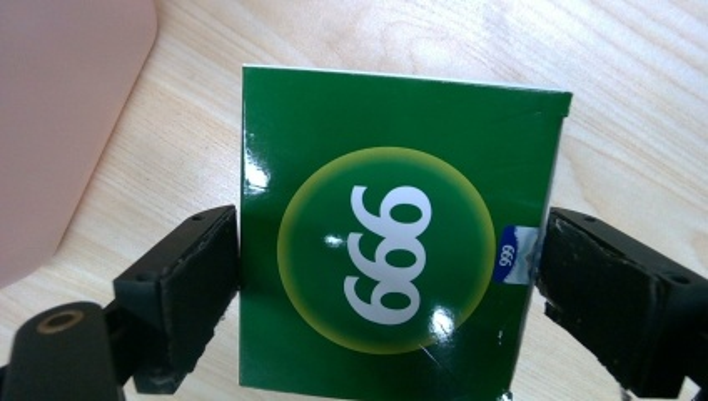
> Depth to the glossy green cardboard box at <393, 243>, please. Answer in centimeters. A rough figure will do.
8
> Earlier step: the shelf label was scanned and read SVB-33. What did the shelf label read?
The shelf label read SVB-33.
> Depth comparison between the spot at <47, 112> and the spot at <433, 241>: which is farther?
spot at <47, 112>
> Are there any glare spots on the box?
Yes, bright reflections show in several spots on its front.
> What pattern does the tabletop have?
Light wood grain
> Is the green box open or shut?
Shut
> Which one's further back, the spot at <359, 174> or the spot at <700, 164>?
spot at <700, 164>
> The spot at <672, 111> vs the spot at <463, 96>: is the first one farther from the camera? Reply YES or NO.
YES
